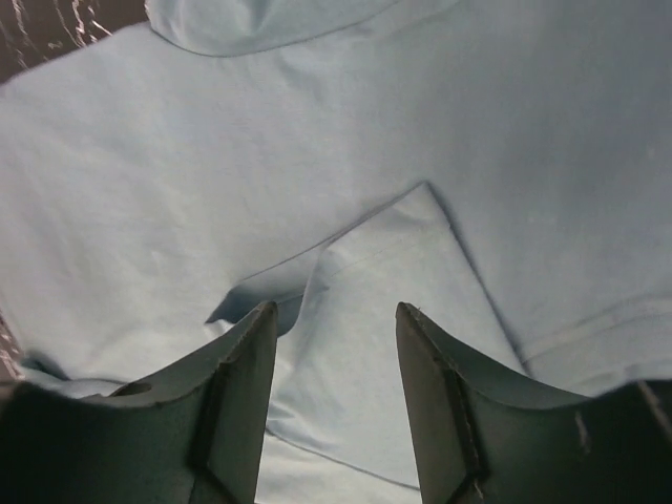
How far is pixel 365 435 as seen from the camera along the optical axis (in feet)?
0.918

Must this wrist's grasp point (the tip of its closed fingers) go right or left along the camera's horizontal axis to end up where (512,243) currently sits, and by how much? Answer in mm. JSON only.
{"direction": "right", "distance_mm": 79}

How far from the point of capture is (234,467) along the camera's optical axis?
0.293ft

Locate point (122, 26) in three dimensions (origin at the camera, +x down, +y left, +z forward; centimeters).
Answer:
(-13.5, 12.8, 23.9)

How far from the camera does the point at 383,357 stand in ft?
0.799

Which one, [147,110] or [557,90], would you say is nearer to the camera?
[557,90]

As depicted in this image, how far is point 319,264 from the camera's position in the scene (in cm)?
23.9

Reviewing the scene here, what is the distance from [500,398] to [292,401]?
0.257m

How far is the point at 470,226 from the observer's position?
0.189 metres

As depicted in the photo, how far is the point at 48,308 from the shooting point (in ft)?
1.426

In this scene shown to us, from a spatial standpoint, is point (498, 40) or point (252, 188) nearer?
point (498, 40)

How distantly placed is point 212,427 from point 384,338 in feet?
0.559

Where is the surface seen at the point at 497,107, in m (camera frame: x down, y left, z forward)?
(-0.060, -0.063, 0.165)

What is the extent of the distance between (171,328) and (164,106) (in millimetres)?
179

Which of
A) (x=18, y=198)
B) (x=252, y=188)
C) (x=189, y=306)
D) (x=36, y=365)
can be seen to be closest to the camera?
(x=252, y=188)

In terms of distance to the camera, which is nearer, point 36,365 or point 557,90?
point 557,90

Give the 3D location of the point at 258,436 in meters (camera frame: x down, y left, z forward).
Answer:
(0.051, 0.023, 0.115)

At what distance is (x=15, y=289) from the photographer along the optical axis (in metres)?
0.455

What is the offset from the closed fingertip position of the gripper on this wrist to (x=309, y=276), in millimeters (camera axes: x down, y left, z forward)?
(-7, 17, 99)

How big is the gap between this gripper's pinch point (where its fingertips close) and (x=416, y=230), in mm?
73

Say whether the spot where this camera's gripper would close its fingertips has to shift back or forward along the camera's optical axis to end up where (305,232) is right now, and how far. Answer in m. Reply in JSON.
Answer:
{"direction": "forward", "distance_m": 0.088}

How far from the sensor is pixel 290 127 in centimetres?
21.4

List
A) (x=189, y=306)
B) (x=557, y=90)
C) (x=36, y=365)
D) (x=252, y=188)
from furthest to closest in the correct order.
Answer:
1. (x=36, y=365)
2. (x=189, y=306)
3. (x=252, y=188)
4. (x=557, y=90)

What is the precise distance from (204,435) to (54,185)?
35.5cm

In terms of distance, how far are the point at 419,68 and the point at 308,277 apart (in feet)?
0.428

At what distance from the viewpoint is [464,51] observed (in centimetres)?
16.3

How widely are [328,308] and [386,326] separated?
0.037 metres
